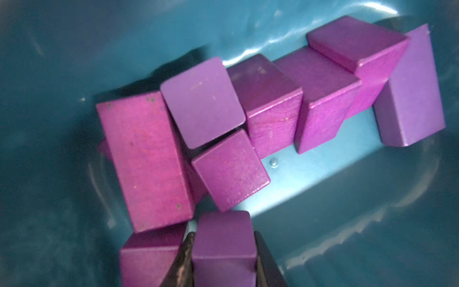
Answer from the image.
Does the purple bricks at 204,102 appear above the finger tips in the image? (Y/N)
Y.

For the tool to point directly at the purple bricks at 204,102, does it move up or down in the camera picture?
Go up to aim at the purple bricks at 204,102.

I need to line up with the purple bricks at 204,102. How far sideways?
0.010 metres to the left, roughly.

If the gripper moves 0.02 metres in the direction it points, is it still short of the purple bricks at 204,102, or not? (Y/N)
N

